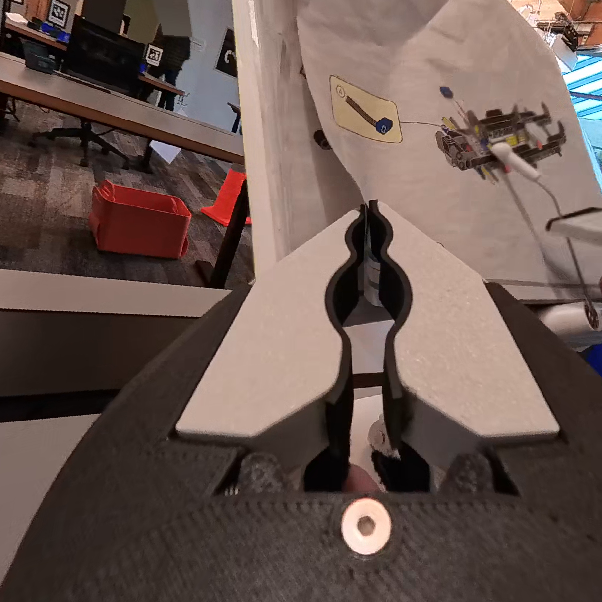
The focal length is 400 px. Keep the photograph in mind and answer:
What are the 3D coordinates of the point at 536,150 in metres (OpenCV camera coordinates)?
(0.138, -0.087, 0.204)

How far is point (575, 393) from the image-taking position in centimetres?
6.5

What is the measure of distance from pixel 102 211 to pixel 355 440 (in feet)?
6.864

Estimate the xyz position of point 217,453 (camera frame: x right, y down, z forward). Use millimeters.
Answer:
(-12, 23, 68)

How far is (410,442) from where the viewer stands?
78mm

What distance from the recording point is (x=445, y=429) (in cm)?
6.6

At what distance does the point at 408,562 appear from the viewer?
0.161 ft

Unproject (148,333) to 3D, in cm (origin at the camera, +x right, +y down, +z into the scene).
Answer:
(-12.1, 2.3, 36.7)

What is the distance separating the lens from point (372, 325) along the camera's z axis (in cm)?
53.1

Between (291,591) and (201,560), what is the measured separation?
1.1 cm

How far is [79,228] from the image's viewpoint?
7.582 ft

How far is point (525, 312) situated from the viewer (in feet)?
0.265

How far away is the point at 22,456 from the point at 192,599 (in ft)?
0.771

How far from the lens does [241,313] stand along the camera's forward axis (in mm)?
91

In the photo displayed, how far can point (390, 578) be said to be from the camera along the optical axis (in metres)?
0.048

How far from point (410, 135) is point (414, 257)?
0.080 metres
